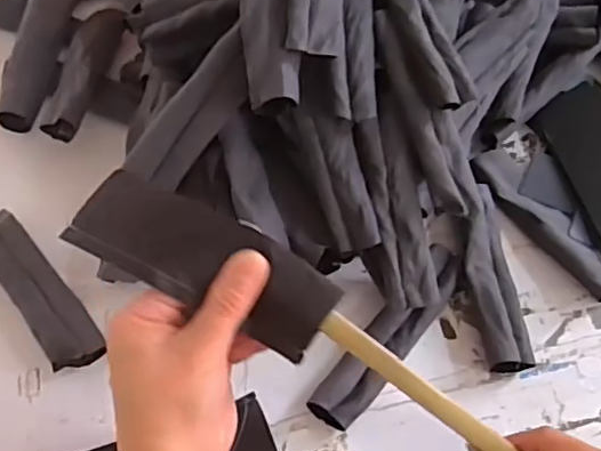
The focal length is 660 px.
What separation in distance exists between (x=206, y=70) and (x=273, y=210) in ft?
0.339

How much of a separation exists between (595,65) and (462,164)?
0.221 meters

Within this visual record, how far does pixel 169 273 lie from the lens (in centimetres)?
35.3

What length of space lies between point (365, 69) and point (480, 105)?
0.109 metres

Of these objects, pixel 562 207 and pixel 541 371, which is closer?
pixel 541 371

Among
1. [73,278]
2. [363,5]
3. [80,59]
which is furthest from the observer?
[80,59]

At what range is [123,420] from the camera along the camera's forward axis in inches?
13.15

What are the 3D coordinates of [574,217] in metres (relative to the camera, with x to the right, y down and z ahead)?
(0.212, -0.006, 0.495)

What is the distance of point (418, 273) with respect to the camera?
44.0 cm

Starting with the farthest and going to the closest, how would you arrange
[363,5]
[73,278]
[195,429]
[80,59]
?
1. [80,59]
2. [73,278]
3. [363,5]
4. [195,429]

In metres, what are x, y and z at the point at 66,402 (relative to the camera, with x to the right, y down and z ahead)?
(-0.154, 0.118, 0.455)

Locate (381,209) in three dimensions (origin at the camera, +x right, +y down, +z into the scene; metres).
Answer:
(0.055, -0.011, 0.447)

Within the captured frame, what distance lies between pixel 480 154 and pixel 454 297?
13.0 centimetres

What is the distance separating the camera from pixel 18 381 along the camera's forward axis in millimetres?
463

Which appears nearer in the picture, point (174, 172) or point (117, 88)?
point (174, 172)

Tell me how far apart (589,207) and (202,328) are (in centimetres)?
32.3

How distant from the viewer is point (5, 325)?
0.483m

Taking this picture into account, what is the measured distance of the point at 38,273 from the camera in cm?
48.6

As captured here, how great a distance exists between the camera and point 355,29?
0.434m

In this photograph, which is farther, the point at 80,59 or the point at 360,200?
the point at 80,59

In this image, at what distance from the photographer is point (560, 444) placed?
1.145 feet

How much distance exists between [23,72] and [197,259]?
1.021 feet

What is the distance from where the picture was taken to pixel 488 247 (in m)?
0.477
